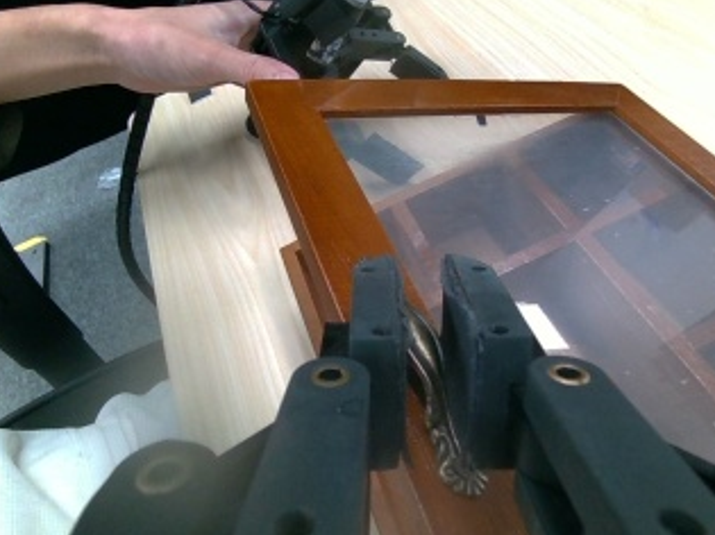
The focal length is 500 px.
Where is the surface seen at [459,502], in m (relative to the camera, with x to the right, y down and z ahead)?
(0.018, 0.041, 0.086)

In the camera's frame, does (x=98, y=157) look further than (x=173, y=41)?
Yes

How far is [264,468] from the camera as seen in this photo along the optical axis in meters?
0.06

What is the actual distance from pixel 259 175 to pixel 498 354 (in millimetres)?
327

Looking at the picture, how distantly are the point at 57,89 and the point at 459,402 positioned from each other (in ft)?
1.18

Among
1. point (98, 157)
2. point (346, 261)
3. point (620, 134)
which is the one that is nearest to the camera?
point (346, 261)

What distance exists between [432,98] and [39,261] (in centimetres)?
154.1

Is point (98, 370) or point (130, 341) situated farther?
point (130, 341)

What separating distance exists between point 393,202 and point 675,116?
0.24 m

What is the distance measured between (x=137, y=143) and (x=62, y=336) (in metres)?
0.22

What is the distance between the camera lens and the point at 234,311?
31.1cm

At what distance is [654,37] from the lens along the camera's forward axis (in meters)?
0.36

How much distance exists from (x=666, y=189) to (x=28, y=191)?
1.95 metres

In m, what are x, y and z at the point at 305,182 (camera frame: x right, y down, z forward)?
(-0.019, -0.031, 0.181)

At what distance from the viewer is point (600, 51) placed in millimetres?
364

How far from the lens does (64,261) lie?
144.5 cm

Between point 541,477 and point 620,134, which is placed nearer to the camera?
point 541,477

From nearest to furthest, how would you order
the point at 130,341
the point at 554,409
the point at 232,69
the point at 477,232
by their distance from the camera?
1. the point at 554,409
2. the point at 477,232
3. the point at 232,69
4. the point at 130,341

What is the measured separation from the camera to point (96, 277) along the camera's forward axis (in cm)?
137.6

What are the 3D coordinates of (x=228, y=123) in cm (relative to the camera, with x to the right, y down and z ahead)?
(-11.1, -12.4, 42.8)

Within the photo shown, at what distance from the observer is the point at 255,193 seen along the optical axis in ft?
1.21

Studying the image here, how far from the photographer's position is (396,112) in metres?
0.23

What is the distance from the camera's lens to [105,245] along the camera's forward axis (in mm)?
1443
